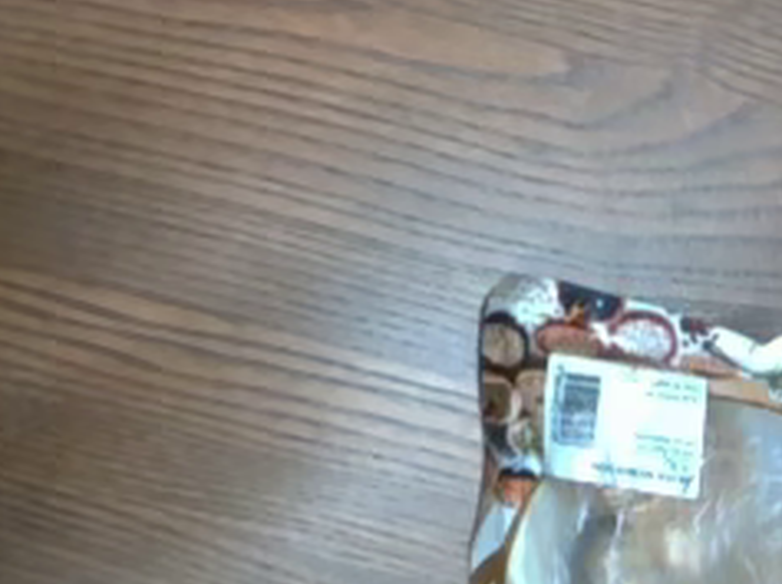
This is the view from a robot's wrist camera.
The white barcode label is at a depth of 34cm.
